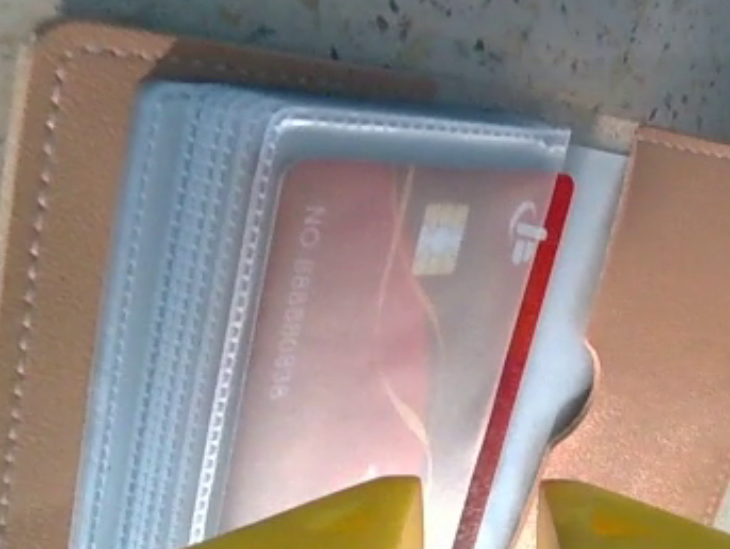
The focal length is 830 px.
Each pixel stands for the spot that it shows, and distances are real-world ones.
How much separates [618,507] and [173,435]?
0.188 feet

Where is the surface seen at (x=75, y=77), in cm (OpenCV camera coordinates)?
(-3.2, -2.2, 9.6)

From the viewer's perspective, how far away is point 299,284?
0.107 meters

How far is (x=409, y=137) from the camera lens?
10.8 centimetres

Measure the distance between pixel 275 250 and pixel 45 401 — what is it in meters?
0.035

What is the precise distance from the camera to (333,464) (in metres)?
0.124

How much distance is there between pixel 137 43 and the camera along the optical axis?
3.86 inches

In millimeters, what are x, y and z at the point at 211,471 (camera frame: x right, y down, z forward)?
(-19, 25, 113)

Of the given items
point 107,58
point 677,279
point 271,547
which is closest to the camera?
point 271,547

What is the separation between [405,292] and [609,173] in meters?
0.045

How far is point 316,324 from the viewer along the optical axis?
11.2 cm

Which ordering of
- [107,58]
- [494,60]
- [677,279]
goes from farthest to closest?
[677,279], [494,60], [107,58]

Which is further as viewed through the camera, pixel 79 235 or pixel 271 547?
pixel 79 235

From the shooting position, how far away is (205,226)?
3.97 inches

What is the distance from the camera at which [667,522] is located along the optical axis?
76 millimetres

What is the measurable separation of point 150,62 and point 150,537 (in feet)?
0.202

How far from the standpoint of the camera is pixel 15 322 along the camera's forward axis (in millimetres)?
104

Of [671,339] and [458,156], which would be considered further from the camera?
[671,339]

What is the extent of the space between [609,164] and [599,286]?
24 mm

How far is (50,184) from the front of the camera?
99 millimetres

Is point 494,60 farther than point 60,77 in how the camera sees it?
Yes

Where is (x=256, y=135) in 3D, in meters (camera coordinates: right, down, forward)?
(-0.012, -0.016, 0.097)

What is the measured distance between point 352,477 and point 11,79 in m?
0.072
